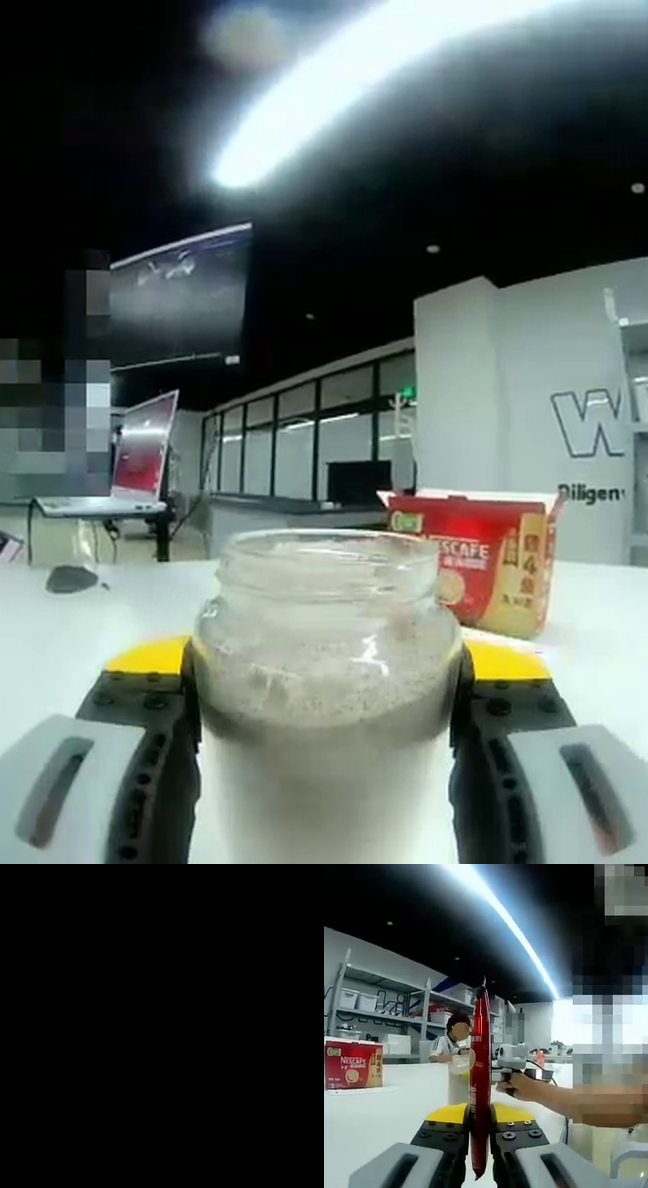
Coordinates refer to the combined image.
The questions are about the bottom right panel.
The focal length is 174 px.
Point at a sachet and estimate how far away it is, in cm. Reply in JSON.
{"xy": [480, 1072], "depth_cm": 9.8}
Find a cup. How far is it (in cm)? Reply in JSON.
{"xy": [459, 1080], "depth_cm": 38.8}
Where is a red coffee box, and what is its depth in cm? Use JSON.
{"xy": [353, 1064], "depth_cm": 47.8}
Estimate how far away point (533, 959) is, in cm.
306.7
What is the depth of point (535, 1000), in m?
5.231
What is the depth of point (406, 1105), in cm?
44.3
